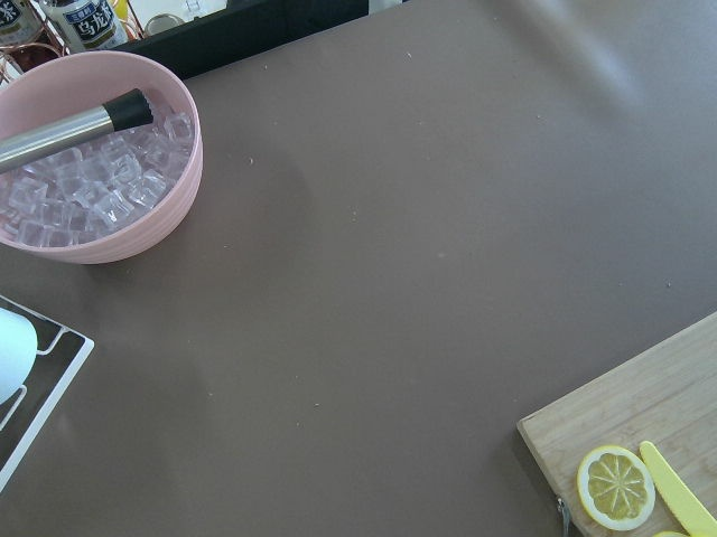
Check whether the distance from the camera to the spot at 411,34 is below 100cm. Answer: yes
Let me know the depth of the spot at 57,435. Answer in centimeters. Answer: Somewhere near 43.0cm.
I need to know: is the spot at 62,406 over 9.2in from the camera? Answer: yes
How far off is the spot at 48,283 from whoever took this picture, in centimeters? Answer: That's 48.3cm.
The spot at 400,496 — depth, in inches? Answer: Depth: 16.1in.
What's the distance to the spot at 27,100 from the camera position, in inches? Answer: It's roughly 18.1in from the lens.
